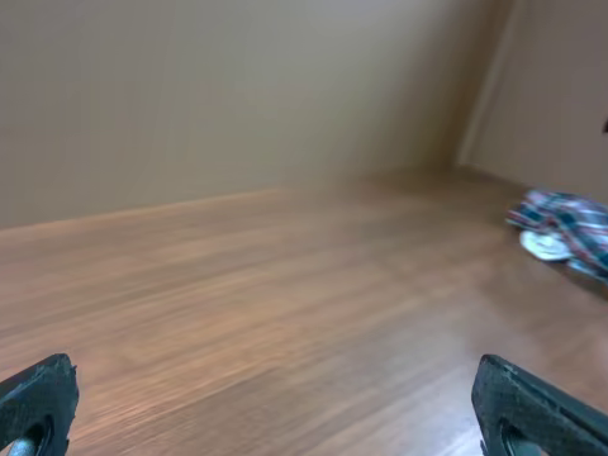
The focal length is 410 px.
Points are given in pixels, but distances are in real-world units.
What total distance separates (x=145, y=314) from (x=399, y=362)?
0.247 m

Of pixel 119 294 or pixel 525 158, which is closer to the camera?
pixel 119 294

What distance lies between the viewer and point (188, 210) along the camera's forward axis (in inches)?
24.77

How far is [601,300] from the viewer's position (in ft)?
1.726

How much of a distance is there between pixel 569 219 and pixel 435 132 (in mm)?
434

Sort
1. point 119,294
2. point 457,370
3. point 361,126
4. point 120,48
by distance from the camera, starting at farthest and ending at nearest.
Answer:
point 361,126
point 120,48
point 119,294
point 457,370

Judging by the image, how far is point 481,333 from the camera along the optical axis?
43.6 centimetres

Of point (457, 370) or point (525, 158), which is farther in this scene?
point (525, 158)

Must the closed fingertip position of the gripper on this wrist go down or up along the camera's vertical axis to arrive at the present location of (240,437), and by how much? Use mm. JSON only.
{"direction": "down", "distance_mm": 116}

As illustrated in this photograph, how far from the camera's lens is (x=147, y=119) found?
573 millimetres

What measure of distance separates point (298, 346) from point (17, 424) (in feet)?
1.066

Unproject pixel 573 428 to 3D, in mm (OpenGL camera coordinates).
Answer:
(42, -32, -67)

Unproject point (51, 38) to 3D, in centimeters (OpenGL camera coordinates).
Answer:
(-29.9, 22.5, -46.6)

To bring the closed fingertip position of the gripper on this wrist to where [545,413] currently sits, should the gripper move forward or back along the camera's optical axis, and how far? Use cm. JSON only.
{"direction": "back", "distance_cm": 2.2}

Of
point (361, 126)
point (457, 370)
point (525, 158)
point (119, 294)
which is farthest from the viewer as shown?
point (525, 158)

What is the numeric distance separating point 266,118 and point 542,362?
0.517 meters

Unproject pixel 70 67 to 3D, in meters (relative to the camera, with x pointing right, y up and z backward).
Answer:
(-0.290, 0.199, -0.490)

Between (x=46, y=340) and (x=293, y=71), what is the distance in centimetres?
53.5

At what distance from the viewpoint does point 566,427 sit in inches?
2.68

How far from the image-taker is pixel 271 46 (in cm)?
64.1

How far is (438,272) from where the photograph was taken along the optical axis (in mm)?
543

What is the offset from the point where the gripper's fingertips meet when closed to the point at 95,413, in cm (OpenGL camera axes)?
(-14.6, -10.2, -19.5)

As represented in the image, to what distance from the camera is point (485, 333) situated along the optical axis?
43.7cm

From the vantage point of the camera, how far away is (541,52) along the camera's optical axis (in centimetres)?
91.5

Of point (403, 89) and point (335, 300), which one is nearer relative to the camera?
point (335, 300)

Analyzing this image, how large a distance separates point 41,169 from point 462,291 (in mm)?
559

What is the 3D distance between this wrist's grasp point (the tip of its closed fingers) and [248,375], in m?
0.267
